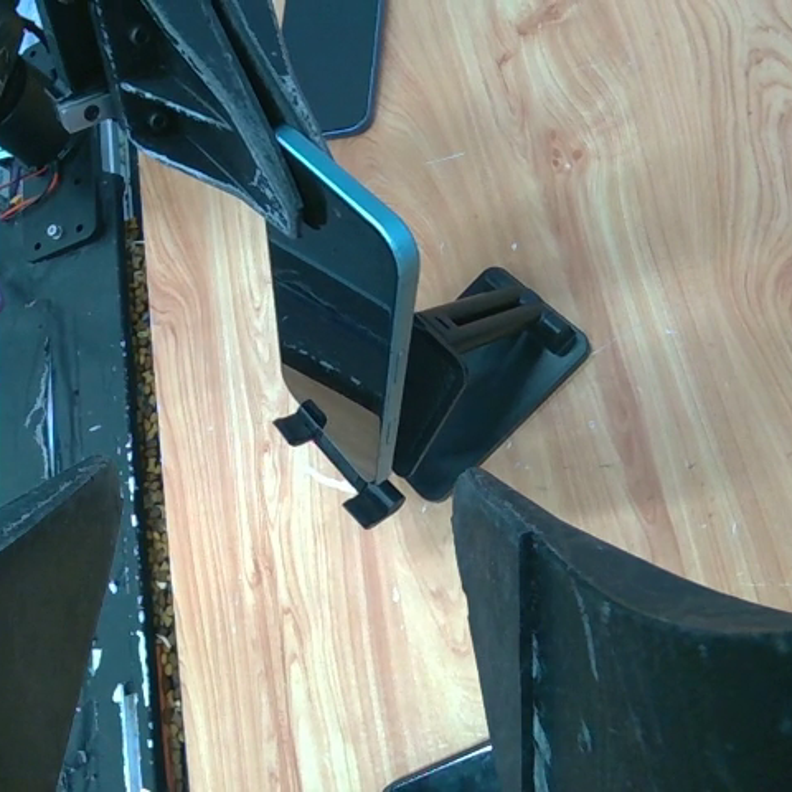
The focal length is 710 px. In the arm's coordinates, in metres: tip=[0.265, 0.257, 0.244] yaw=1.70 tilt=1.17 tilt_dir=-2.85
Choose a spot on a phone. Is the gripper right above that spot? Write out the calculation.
Phone: pixel (345, 271)
Where the gripper would land: (474, 539)
Offset right in the image: about -0.002 m
Offset up in the image: about 0.068 m
Image right, in the arm's axes = (cos(yaw), sin(yaw)) = (cos(1.70), sin(1.70)) = (-0.129, 0.992)
Image up, in the arm's axes = (-sin(yaw), cos(yaw)) = (-0.992, -0.129)
Move = offset right * image right + offset up * image up = -0.002 * (-0.129, 0.992) + 0.068 * (-0.992, -0.129) = (-0.067, -0.011) m
Target = tip + move = (0.265, 0.257) + (-0.067, -0.011) = (0.198, 0.246) m
Length of the move = sqrt((-0.067)^2 + (-0.011)^2) = 0.068 m
Lined up (within 0.02 m)? 0.068 >= 0.02, so no
